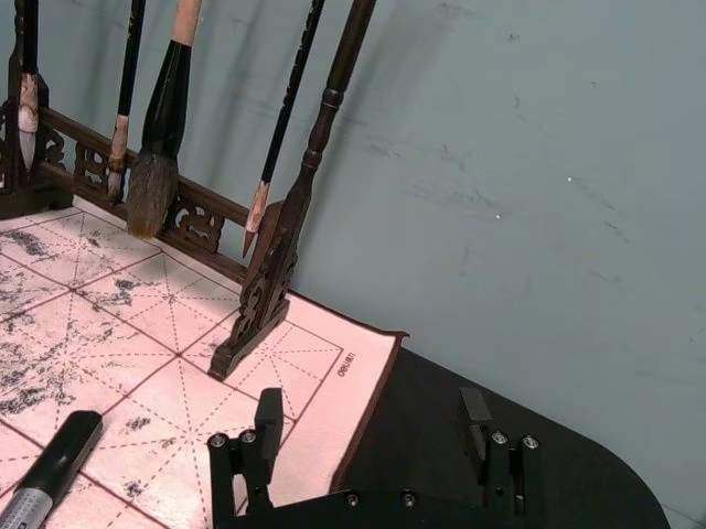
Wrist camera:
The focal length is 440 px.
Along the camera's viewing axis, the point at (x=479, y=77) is 34.3 centimeters out.
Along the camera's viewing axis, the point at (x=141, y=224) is 31.5 centimeters out.
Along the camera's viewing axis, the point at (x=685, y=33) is 30.0 centimeters out.
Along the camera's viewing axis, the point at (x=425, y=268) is 40.7 centimeters out.
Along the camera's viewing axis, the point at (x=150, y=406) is 27.0 centimeters out.
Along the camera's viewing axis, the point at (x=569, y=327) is 38.7 centimeters out.
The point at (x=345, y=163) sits 39.6 centimeters from the camera.
